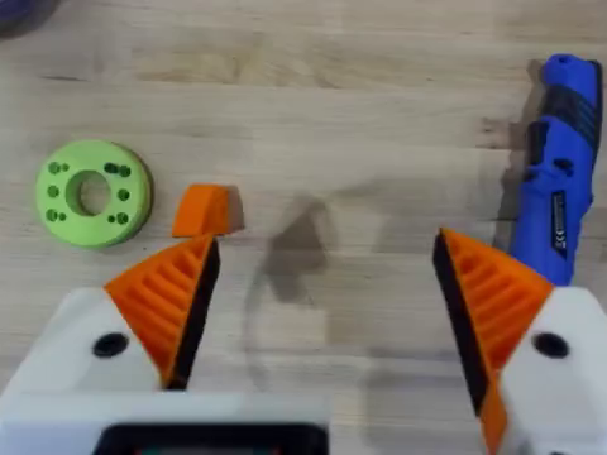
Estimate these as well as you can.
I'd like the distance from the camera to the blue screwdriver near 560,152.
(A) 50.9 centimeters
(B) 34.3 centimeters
(B) 34.3 centimeters
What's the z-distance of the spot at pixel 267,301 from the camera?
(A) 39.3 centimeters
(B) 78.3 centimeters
(A) 39.3 centimeters
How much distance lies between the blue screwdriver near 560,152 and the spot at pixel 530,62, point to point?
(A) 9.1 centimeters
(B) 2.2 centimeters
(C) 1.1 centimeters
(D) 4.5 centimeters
(A) 9.1 centimeters
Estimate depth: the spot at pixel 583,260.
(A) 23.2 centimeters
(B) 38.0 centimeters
(B) 38.0 centimeters
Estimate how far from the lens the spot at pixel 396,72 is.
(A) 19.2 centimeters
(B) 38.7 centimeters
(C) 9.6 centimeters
(B) 38.7 centimeters
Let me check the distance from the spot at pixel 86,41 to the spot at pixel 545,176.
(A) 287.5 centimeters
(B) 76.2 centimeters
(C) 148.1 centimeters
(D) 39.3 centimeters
(D) 39.3 centimeters
